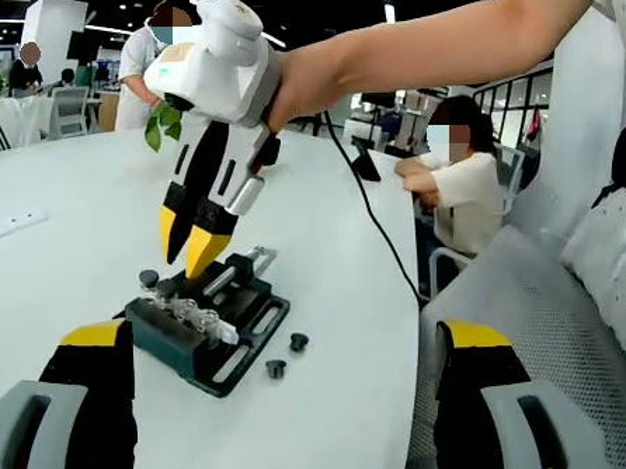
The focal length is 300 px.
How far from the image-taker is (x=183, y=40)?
0.14 meters

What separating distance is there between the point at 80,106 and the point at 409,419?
134.70 inches

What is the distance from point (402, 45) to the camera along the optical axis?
0.19 metres

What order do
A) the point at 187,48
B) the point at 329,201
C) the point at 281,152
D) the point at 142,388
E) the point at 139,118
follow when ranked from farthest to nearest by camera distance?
1. the point at 139,118
2. the point at 281,152
3. the point at 329,201
4. the point at 142,388
5. the point at 187,48

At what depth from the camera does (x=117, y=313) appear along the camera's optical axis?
0.26m

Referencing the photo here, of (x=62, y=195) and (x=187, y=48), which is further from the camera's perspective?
(x=62, y=195)

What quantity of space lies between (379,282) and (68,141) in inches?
43.59

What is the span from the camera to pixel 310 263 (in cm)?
44.7

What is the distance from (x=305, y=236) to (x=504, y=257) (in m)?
0.33

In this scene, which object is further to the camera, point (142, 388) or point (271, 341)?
point (271, 341)

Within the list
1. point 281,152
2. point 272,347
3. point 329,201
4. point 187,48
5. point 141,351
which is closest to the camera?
point 187,48

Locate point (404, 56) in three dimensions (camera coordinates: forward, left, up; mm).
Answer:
(190, -74, 131)

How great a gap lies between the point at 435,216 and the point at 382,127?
419.7cm

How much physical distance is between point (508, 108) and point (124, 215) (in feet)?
18.27

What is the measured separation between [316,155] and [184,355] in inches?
45.49

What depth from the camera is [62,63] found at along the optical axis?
326.5 centimetres

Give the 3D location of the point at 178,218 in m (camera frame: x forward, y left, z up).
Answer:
(0.224, 0.108, 0.012)

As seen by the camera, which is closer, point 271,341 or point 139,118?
point 271,341

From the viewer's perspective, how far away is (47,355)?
171 mm

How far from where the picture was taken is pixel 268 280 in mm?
385

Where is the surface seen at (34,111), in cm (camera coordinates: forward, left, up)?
(63.4, 98.0, 40.5)

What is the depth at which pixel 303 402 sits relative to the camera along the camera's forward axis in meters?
0.23

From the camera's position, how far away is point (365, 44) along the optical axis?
188 millimetres
